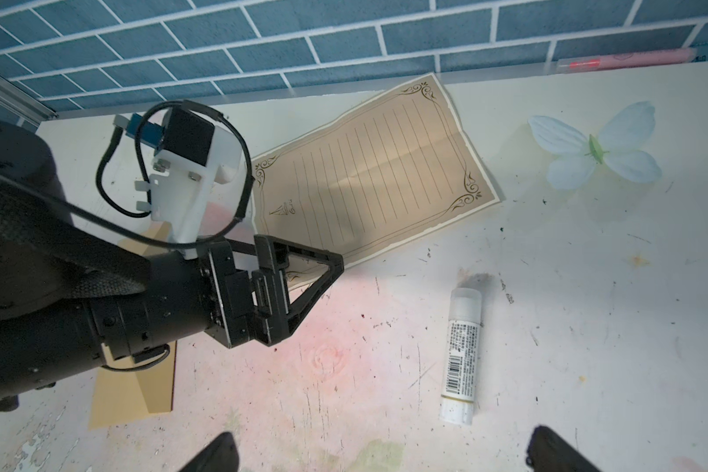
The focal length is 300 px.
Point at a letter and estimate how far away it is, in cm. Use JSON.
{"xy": [375, 181], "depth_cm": 32.8}
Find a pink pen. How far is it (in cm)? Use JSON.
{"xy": [626, 60], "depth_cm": 30.1}
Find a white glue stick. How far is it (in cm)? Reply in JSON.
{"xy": [461, 360], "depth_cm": 22.9}
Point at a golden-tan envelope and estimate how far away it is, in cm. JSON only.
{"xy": [137, 391], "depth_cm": 32.4}
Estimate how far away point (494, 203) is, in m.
0.285
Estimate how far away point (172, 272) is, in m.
0.188
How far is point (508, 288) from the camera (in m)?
0.260
